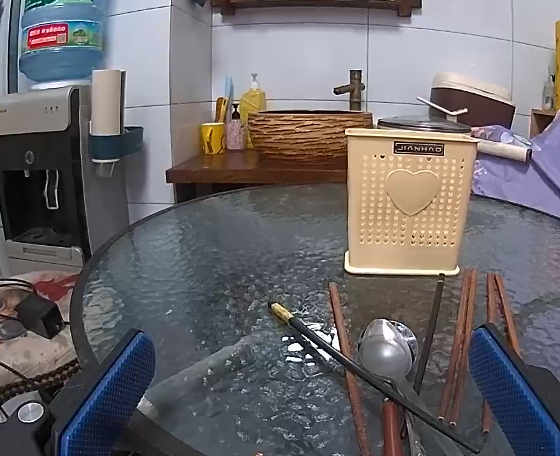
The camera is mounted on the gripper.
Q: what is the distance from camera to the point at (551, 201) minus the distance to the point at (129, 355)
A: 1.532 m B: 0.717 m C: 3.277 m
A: B
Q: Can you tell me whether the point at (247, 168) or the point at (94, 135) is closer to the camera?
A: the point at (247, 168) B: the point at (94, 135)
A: B
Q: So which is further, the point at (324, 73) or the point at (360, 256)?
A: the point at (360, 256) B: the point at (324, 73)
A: B
